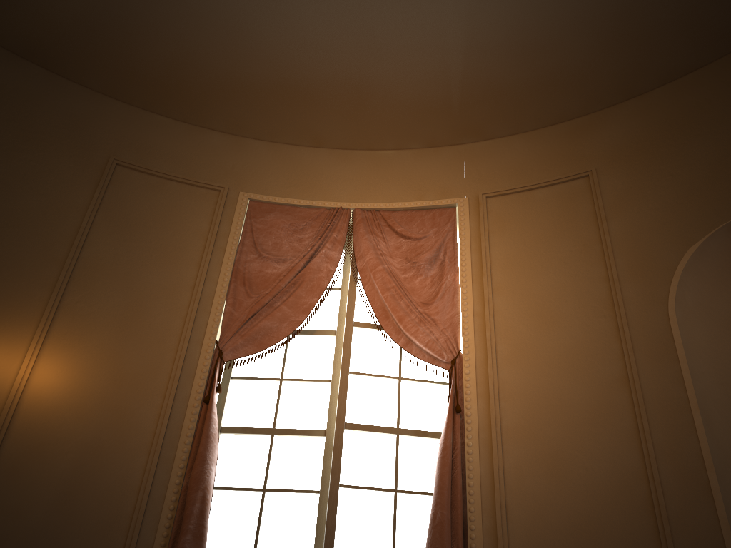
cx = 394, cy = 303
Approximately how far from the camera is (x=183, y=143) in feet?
13.3

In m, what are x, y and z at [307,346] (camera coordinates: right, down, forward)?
(-0.50, 0.25, 3.64)

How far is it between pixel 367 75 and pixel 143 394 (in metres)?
2.23

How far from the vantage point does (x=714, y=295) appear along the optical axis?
10.6 ft

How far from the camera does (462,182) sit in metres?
4.02

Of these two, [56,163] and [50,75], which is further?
[50,75]

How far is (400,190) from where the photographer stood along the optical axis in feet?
13.3

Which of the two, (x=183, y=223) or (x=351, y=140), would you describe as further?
(x=351, y=140)

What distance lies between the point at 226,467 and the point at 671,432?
213 cm

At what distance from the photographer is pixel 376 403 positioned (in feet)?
11.0

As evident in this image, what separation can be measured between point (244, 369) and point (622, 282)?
2.09m

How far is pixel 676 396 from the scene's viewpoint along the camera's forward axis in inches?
111

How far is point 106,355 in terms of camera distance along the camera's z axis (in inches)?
124

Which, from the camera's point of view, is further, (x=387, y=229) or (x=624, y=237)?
(x=387, y=229)

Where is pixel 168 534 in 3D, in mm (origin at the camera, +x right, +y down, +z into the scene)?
(-991, 1014, 2778)

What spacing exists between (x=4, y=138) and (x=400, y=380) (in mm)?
2561

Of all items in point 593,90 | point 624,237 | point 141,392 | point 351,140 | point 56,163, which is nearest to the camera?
point 141,392

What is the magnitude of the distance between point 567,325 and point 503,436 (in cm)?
67

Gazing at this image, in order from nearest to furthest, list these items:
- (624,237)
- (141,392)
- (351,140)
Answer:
(141,392) < (624,237) < (351,140)

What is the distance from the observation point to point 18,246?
10.7ft

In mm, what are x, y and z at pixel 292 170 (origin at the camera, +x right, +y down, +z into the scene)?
(-670, -866, 4139)

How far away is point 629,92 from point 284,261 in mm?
2314

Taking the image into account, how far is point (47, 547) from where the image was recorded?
8.64 feet
